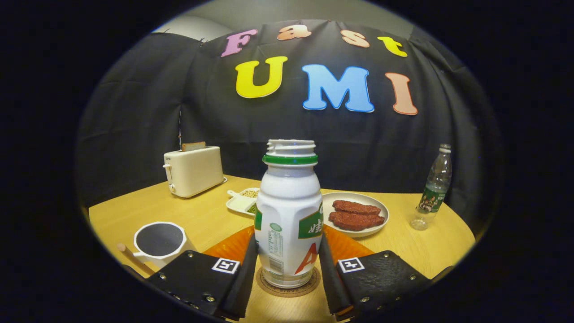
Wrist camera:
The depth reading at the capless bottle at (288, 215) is 8.9 cm.
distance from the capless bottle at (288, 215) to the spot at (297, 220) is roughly 0.7 cm
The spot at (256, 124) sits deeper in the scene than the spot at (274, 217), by 65.5 cm.
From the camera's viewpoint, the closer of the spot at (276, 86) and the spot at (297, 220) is the spot at (297, 220).
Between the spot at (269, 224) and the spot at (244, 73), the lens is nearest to the spot at (269, 224).
